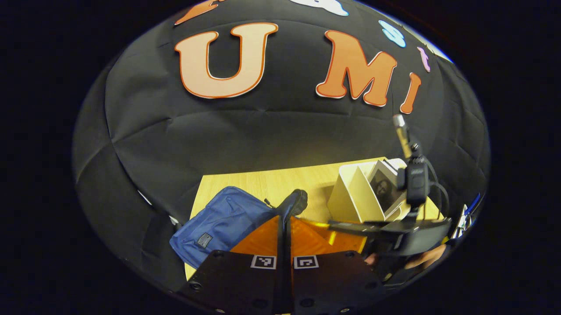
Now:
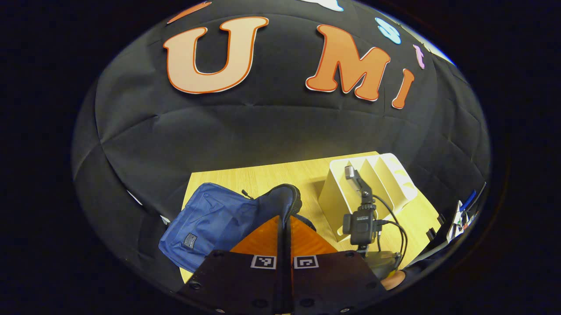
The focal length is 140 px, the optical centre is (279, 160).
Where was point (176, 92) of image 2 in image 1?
[190, 95]
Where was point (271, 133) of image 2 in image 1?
[282, 138]
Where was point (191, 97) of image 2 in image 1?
[205, 102]
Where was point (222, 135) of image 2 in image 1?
[234, 139]
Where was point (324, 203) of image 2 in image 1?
[332, 207]
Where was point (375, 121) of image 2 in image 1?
[384, 127]
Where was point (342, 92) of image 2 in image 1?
[351, 98]
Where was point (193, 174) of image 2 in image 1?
[204, 176]
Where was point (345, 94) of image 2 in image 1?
[354, 100]
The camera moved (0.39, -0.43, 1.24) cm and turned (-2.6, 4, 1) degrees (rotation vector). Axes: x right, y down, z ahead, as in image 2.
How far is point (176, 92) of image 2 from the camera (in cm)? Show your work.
In image 1: (190, 95)
Lens distortion: too large to triangulate
Estimated depth ≈ 30.4 cm
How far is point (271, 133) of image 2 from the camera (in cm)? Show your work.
In image 1: (282, 138)
Lens distortion: small
Without the rotation = (282, 138) rotated by (2.6, -4, -1) degrees = (272, 131)
Shift in y = 131 − 133 = -2 px, too small to triangulate
Estimated depth ≈ 51.7 cm
